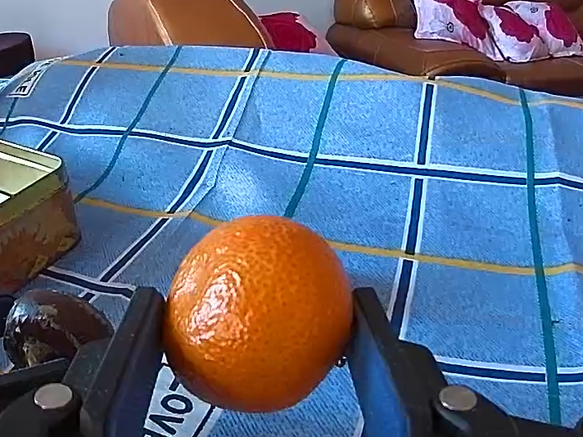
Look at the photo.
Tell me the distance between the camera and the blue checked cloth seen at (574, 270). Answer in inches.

Approximately 9.5 inches.

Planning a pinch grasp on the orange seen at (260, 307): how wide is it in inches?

About 1.6 inches, judging by the image.

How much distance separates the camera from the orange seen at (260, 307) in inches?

The camera is 3.8 inches from the orange seen at (260, 307).

